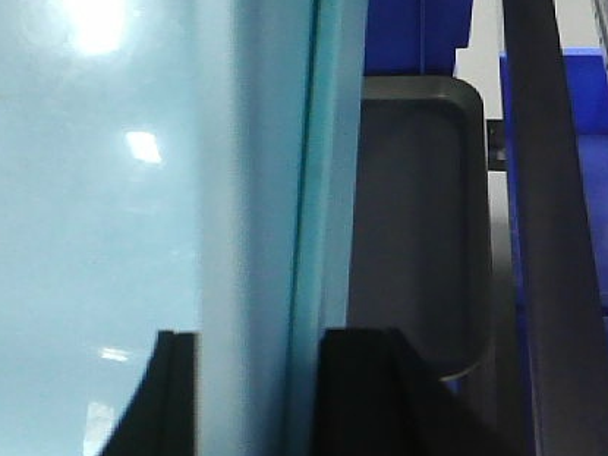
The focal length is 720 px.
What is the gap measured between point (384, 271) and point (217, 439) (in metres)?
0.389

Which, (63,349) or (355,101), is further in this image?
(63,349)

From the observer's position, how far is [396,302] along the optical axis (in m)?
0.448

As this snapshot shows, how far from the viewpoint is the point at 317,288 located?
0.103 metres

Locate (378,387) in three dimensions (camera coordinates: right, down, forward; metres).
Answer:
(0.010, 0.021, 0.099)

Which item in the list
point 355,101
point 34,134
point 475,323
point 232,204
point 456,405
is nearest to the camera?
point 232,204

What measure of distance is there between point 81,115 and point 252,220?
0.398 feet

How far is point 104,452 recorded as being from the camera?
0.267 feet

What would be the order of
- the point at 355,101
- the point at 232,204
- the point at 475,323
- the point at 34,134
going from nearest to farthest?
the point at 232,204, the point at 355,101, the point at 34,134, the point at 475,323

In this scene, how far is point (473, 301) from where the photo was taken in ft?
1.447

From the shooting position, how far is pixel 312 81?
0.104 meters

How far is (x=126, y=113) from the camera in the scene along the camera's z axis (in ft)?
0.583

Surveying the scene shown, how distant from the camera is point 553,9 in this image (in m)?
0.553

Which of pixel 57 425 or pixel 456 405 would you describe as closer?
pixel 456 405

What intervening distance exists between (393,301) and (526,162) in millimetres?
122

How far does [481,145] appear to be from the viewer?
518 mm

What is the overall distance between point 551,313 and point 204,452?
356 mm

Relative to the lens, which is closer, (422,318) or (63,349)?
(63,349)

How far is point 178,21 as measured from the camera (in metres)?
0.165

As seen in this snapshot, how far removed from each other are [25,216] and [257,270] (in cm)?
13.6

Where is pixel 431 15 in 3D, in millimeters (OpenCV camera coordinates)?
(91, -152, 515)

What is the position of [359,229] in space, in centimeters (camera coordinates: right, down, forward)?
(3.7, 0.1, 47.9)

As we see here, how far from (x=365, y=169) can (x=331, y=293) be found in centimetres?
40.6
